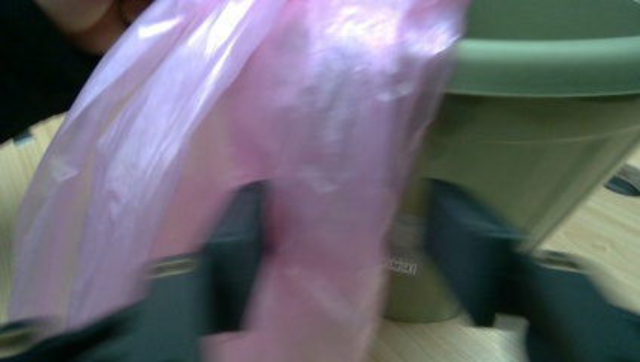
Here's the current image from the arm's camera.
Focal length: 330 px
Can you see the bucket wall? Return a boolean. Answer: true
